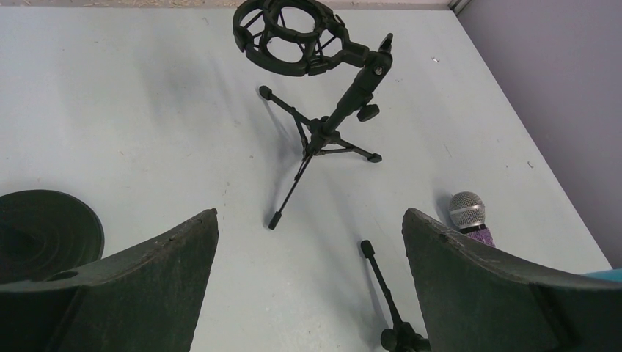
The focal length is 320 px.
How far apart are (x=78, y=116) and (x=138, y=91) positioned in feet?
0.23

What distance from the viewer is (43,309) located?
5.3 cm

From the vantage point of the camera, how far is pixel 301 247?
38.2 centimetres

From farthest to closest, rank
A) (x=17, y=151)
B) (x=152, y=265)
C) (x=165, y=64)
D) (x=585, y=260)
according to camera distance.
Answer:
(x=585, y=260) → (x=165, y=64) → (x=17, y=151) → (x=152, y=265)

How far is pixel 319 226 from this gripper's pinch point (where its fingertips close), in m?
0.26

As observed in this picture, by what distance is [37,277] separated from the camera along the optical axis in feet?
0.89

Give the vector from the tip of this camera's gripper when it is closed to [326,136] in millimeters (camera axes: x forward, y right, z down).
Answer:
(219, 16, -66)

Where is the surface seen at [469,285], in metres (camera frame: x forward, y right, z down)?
(0.085, 0.042, 0.030)

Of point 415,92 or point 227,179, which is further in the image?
point 415,92

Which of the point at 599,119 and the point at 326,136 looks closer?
the point at 326,136

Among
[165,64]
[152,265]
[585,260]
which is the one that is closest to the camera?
[152,265]

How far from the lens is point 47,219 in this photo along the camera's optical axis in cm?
29.0

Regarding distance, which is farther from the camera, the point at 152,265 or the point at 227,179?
the point at 227,179

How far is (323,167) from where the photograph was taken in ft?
1.43

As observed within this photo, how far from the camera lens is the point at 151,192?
1.125ft

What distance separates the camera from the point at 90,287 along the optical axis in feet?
0.21

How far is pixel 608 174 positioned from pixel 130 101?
0.83 m

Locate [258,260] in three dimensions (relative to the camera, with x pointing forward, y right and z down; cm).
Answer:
(35.8, -6.2, 9.5)

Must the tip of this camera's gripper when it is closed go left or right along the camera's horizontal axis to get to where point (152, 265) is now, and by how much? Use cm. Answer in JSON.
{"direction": "left", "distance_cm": 4.3}

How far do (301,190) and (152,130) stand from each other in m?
0.19

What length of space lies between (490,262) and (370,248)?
1.070 ft

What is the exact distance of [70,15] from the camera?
38.7 centimetres

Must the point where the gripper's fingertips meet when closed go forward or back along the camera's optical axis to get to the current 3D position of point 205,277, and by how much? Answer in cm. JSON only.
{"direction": "back", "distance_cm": 2.0}

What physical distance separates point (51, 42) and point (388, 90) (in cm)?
47.0

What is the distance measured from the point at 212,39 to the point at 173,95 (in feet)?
0.37

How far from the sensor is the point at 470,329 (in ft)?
0.28

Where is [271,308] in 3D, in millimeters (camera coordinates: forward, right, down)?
(343, -45, 144)
